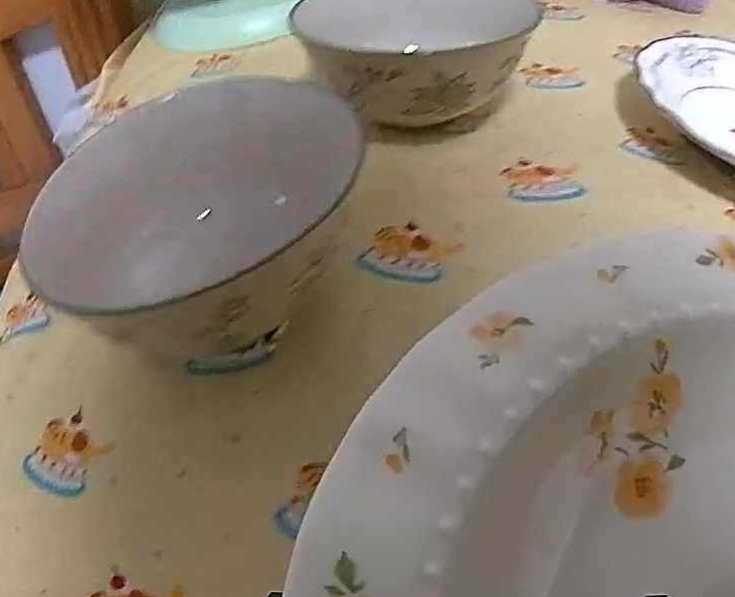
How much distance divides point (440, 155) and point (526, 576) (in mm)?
243

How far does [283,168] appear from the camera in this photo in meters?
0.24

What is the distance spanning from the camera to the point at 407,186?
11.76 inches

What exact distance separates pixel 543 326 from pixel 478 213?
165mm

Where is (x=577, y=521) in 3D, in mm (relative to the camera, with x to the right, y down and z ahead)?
(43, 45, 116)

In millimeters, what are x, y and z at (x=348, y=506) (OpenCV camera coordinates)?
(-4, 36, 103)

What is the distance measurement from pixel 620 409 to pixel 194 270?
176 mm

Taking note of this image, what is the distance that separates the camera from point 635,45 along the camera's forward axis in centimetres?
40.1

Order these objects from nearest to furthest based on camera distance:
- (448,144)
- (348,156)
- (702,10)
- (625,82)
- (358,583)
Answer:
(358,583) → (348,156) → (448,144) → (625,82) → (702,10)

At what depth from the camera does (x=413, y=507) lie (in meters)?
0.10

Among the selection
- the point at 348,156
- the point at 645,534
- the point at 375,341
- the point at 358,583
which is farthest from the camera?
the point at 375,341

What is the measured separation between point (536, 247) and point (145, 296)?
0.16 meters

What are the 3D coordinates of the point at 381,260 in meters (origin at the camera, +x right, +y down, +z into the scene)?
(0.006, -0.016, 0.266)

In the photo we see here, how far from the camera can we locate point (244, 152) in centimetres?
24.9

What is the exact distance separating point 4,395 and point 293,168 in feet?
0.52

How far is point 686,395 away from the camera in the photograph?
0.409 ft

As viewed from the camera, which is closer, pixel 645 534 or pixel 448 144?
pixel 645 534

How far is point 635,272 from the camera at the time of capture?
131mm

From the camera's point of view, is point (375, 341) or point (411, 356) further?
point (375, 341)

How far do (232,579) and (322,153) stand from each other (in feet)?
0.50

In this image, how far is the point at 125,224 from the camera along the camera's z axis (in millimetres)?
241

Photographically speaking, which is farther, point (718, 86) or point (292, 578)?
point (718, 86)

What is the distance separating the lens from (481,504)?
10.4 centimetres
